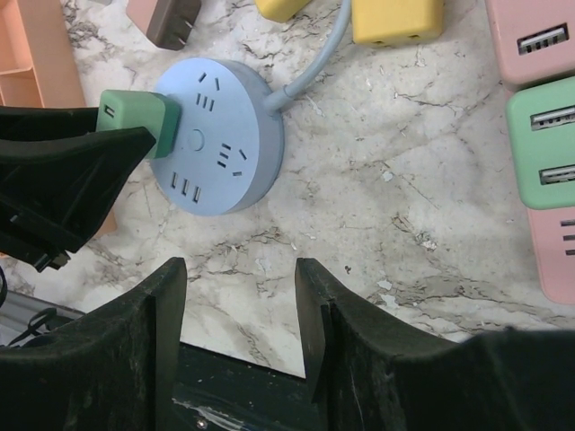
From the camera's view, which way, left or right, would the green USB plug seen at 557,111 need to slide to meet the gripper?
left
If the image were rotated by 180 degrees, would the round blue socket hub seen at 216,174 lie to the left or right of the green USB plug seen at 557,111?
right
